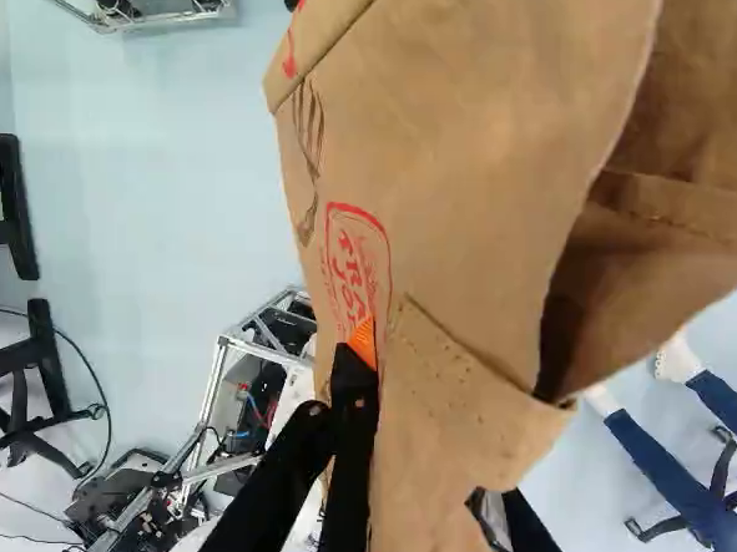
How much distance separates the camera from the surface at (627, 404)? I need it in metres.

Its depth is about 1.275 metres.

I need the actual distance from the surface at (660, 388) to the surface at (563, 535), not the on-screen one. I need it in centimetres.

Looks like 90.6 centimetres.

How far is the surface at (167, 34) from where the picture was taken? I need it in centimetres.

About 108.9 centimetres.

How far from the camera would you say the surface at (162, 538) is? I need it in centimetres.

About 132.6 centimetres.

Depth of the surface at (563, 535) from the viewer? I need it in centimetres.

Depth: 143.0 centimetres.

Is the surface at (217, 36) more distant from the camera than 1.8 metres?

No.

